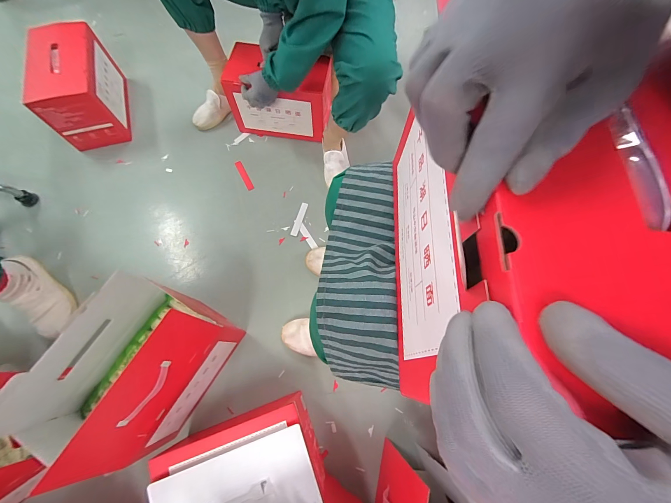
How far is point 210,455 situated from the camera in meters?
0.581

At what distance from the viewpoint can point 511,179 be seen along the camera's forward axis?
5.34 inches

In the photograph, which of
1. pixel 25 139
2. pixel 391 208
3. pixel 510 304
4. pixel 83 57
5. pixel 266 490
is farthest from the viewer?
pixel 25 139

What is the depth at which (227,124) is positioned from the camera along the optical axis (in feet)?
3.528

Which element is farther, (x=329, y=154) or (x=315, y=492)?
(x=329, y=154)

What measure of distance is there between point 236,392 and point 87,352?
0.355m

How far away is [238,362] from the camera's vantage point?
801mm

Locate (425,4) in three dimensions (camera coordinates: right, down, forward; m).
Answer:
(0.412, -1.125, 1.339)

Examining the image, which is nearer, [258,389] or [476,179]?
[476,179]

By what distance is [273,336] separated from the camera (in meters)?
0.827

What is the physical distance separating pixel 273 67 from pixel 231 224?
1.547 feet

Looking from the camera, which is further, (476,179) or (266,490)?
(266,490)

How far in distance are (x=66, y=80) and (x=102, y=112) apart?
0.349 feet

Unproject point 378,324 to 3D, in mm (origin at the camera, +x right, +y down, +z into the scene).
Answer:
(47, 81, 324)

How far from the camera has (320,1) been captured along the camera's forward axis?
1.977 feet

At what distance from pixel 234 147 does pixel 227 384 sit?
30.57 inches

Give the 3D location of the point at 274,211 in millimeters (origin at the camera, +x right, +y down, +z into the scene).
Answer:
(-199, -132, 964)

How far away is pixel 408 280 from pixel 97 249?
104.0 centimetres

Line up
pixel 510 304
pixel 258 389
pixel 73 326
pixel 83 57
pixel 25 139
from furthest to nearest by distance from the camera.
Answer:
pixel 25 139 > pixel 83 57 > pixel 258 389 > pixel 73 326 > pixel 510 304

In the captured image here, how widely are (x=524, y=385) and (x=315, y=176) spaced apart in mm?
970

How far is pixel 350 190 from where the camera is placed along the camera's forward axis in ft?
1.361

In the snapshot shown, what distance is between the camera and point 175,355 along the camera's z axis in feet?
1.792

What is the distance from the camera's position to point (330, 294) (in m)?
0.336
